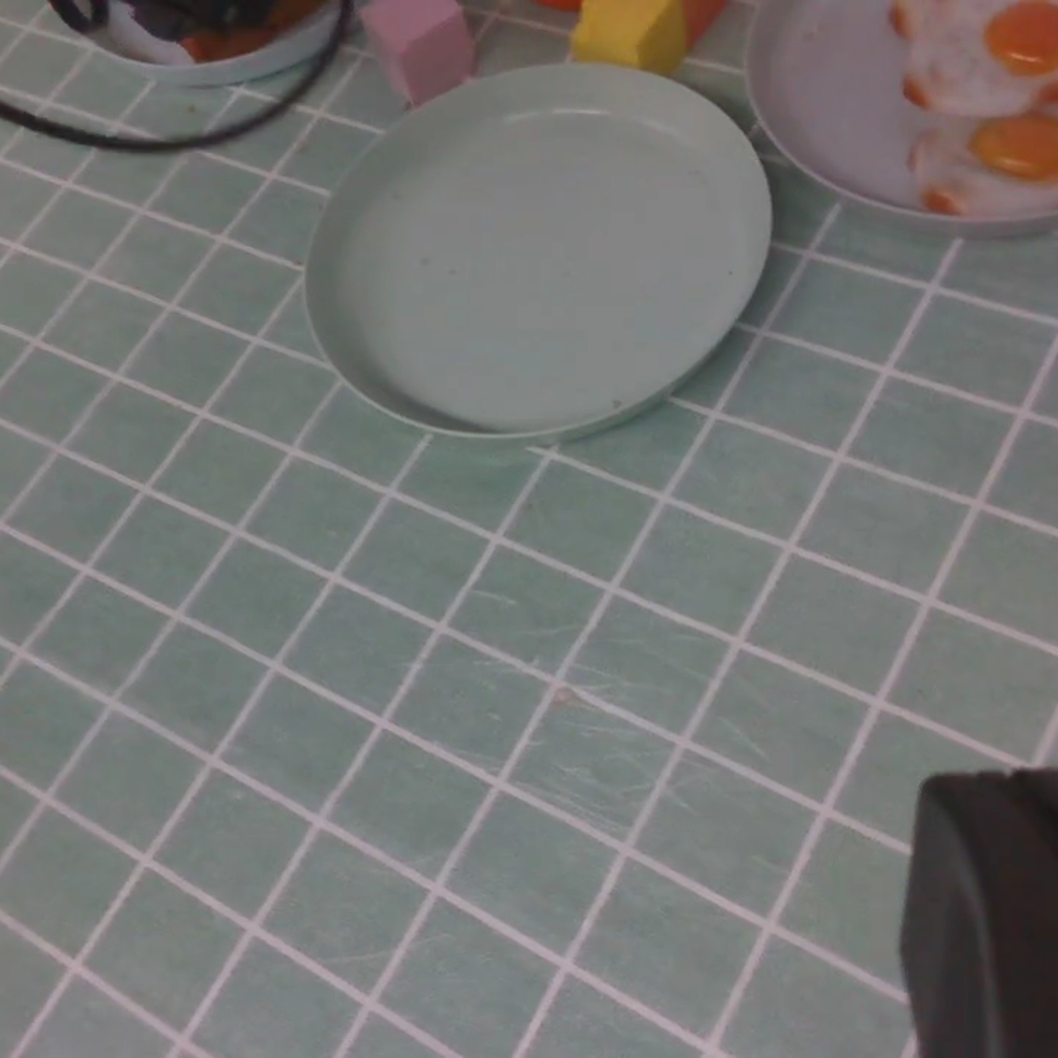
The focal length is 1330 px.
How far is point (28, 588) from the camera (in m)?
0.529
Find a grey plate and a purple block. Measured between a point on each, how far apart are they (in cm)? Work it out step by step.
Grey plate: at (547, 222), depth: about 55.1 cm
Purple block: at (423, 46), depth: about 57.4 cm
Gap in the image plane: about 9.6 cm
Depth gap = 57.4 - 55.1 = 2.3 cm
Distance = sqrt(gap in the image plane^2 + depth gap^2) = sqrt(9.6^2 + 2.3^2) = 9.9 cm
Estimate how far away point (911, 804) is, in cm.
40.8
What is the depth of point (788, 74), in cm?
55.6
